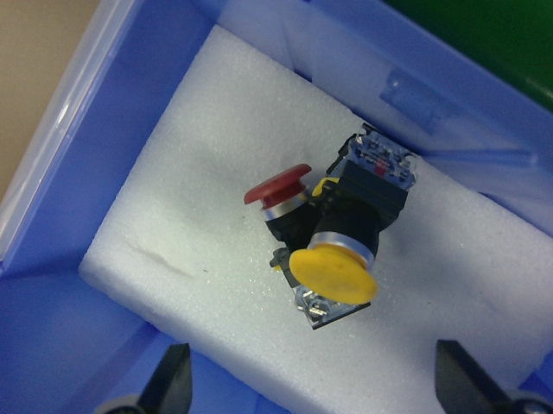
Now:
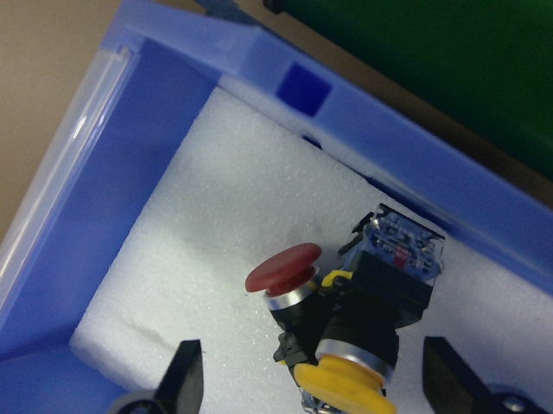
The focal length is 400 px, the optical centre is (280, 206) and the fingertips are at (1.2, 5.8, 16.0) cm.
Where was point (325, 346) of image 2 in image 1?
[317, 237]
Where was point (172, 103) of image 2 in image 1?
[176, 36]
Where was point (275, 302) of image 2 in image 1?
[270, 212]
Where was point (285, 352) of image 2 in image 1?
[280, 259]
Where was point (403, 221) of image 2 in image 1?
[383, 139]
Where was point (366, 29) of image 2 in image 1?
out of view
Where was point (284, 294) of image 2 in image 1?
[278, 204]
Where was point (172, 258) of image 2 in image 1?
[175, 184]
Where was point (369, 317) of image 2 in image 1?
[354, 215]
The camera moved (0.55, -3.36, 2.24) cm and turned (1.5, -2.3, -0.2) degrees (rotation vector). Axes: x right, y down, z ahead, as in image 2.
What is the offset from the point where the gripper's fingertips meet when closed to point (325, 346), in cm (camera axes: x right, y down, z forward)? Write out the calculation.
Match in image 1: (317, 237)
Lens distortion: small
Corrected for the turn = (317, 237) rotated by (-1.5, 2.3, 0.2) degrees = (333, 248)
Parallax in y = 248 - 346 = -98 px
Pixels from centre = 248 - 206 = 42 px
Depth = (focal length * move down - pixels from centre * move ahead) / parallax = (400 * (-3.36) - 42 * 2.24) / (-98) = (-1344 - 94.08) / (-98) = -1438.08 / (-98) = 14.7 cm
Right of the camera = (x - centre x) * depth / focal length = (325 - 280) * 14.7 / 400 = 1.7 cm
Down from the camera = (y - centre y) * depth / focal length = (346 - 206) * 14.7 / 400 = 5.1 cm
Offset = (right, down, depth) - fingertips = (1.7, 5.1, 14.7) - (1.2, 5.8, 16.0) = (0.5, -0.7, -1.3) cm
Is that point where the fingertips would close? yes
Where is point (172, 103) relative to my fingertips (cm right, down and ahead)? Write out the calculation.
Match in image 1: (176, 36)
Lens distortion: small
Corrected for the turn = (176, 36) rotated by (-1.5, 2.3, 0.2) degrees = (195, 49)
Parallax in y = 49 - 103 = -54 px
Pixels from centre = 49 - 206 = -157 px
Depth = (focal length * move down - pixels from centre * move ahead) / parallax = (400 * (-3.36) - (-157) * 2.24) / (-54) = (-1344 - (-351.68)) / (-54) = -992.32 / (-54) = 18.4 cm
Right of the camera = (x - centre x) * depth / focal length = (172 - 280) * 18.4 / 400 = -5.0 cm
Down from the camera = (y - centre y) * depth / focal length = (103 - 206) * 18.4 / 400 = -4.7 cm
Offset = (right, down, depth) - fingertips = (-5.0, -4.7, 18.4) - (1.2, 5.8, 16.0) = (-6.2, -10.5, 2.4) cm
Is that point where the fingertips would close? no
